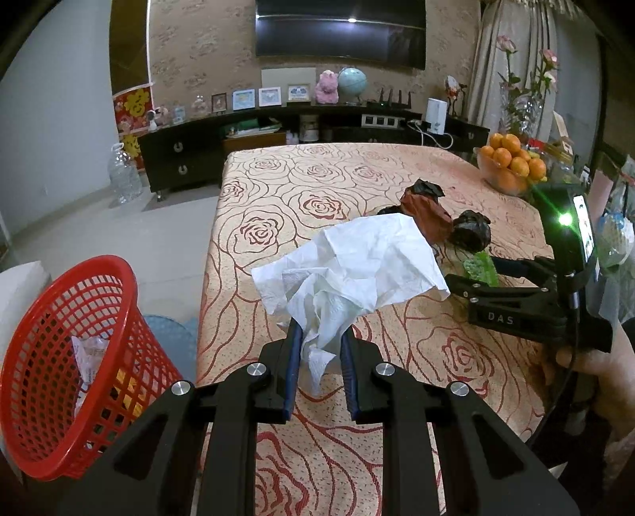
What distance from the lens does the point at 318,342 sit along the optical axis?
0.101 m

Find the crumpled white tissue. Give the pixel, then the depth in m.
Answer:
[353, 270], 0.116 m

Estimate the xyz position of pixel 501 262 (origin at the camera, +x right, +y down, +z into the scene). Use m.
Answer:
(0.203, -0.001, 0.216)

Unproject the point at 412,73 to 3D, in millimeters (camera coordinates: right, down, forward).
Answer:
(743, -1500, 1395)

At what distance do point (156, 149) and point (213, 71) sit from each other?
0.694 meters

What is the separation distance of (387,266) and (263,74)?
1.753 metres

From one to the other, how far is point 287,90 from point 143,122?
1.074 metres

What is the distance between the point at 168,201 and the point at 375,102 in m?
1.470

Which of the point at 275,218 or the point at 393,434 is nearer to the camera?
the point at 393,434

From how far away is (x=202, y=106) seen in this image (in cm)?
106.0

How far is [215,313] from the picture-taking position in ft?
0.653

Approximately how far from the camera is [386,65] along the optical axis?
133.7cm

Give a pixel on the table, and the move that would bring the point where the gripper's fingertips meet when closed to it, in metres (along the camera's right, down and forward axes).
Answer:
(278, 206), offset (-0.056, -0.116, 0.211)

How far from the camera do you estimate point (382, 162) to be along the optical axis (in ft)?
1.673

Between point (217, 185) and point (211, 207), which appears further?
point (217, 185)

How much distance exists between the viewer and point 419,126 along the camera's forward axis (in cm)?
131.2

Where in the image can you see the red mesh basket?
(68, 357)

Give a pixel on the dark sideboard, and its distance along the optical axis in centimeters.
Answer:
(179, 159), 113.4 centimeters

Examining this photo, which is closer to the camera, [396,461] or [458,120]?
[396,461]

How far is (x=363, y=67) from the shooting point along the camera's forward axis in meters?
1.334

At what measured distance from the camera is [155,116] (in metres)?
1.001
